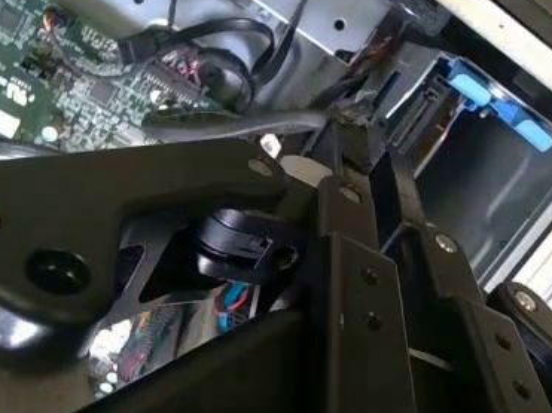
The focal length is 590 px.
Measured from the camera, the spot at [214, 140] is 0.11 m away.
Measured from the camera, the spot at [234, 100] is 0.35 m away.
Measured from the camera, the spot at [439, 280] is 0.11 m away.
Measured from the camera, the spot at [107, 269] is 0.08 m away.
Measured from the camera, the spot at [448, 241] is 0.12 m away.
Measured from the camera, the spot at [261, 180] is 0.11 m away.
